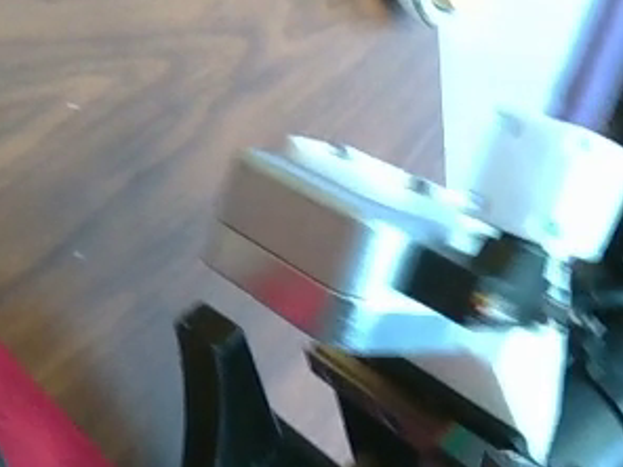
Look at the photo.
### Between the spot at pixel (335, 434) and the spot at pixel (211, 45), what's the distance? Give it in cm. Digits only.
20.3

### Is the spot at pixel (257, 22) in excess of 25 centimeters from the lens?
yep

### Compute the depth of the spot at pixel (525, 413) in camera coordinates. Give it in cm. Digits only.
16.7

